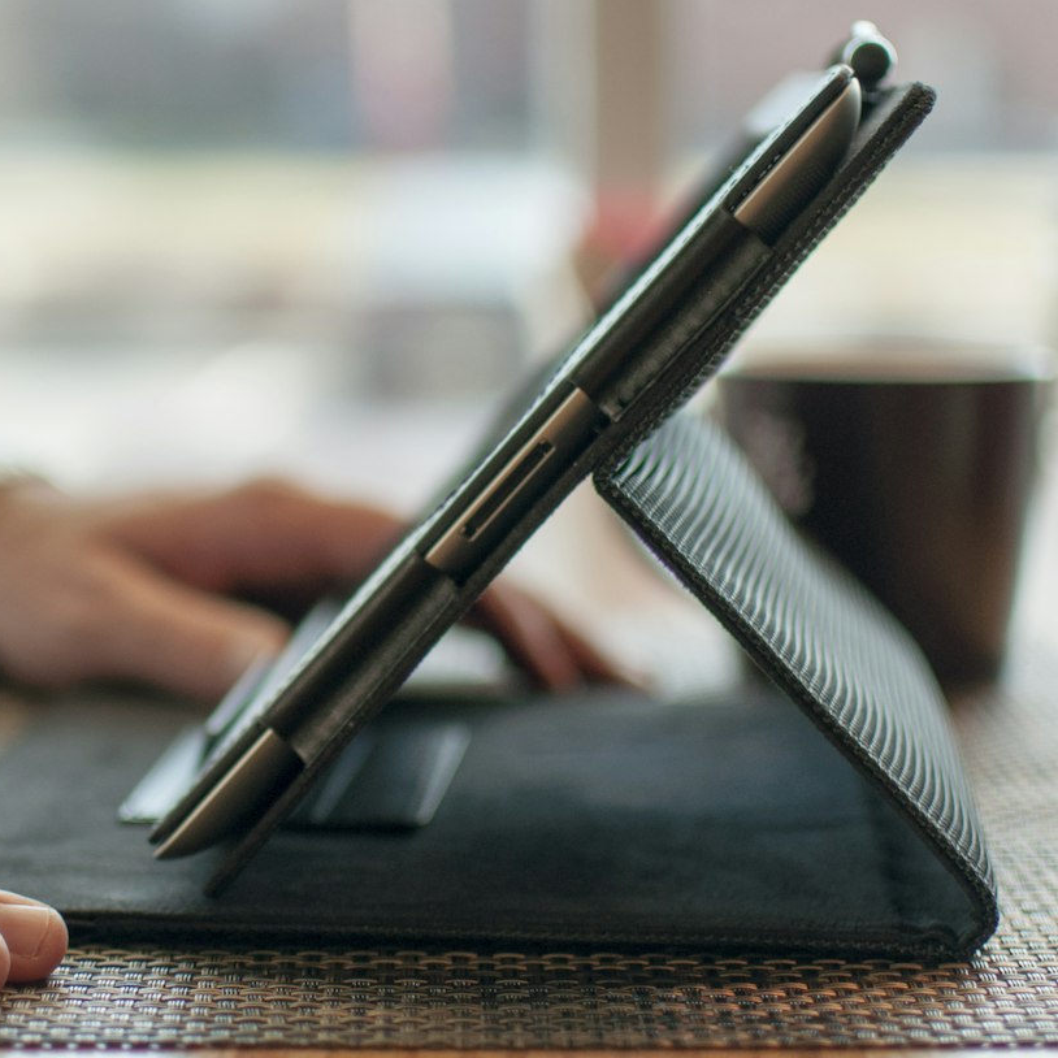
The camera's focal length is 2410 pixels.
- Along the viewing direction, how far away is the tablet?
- about 46.1 cm
